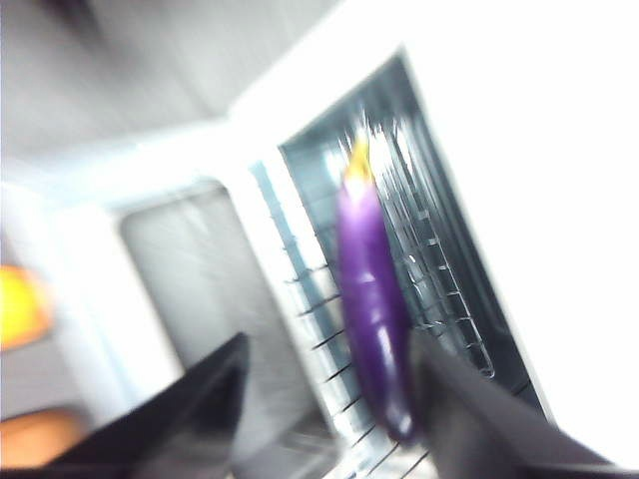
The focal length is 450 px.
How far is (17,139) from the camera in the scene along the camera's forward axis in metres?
0.27

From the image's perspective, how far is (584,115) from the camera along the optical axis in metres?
0.19

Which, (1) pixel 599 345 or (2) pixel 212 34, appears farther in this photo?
(2) pixel 212 34

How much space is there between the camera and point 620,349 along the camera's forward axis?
0.731ft

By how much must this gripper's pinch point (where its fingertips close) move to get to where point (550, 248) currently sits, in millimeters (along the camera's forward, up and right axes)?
(96, 24, 107)

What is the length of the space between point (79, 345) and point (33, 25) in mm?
204

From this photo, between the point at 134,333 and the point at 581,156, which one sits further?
the point at 134,333

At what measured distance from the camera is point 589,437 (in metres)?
0.23

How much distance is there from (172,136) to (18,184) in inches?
4.04

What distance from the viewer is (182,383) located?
91mm

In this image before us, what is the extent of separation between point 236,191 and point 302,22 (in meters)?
0.18

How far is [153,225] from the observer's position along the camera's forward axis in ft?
1.03

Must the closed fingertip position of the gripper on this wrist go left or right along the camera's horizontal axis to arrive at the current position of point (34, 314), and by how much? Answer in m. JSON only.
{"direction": "left", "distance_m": 0.160}

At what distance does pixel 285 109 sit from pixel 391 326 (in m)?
0.15

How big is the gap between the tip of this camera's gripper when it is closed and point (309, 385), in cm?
26.1

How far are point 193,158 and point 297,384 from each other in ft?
0.64

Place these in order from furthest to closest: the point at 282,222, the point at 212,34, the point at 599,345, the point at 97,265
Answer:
the point at 212,34 > the point at 282,222 > the point at 97,265 > the point at 599,345

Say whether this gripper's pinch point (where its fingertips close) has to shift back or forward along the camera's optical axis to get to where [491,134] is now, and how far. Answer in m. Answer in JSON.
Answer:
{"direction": "forward", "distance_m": 0.091}

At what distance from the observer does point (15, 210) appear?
268mm

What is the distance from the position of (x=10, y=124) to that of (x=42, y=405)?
0.17 meters

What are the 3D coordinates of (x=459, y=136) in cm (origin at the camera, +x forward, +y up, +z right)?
(22.1, 5.0, 6.5)

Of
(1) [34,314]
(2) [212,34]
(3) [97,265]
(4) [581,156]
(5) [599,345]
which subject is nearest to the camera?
(4) [581,156]

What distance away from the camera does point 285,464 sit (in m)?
0.34

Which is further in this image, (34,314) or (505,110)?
(34,314)

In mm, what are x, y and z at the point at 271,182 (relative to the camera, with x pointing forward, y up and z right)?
(324, 40, -41)

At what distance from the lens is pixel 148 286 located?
12.02 inches

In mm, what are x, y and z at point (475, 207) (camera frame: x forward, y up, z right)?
(226, 16, 74)
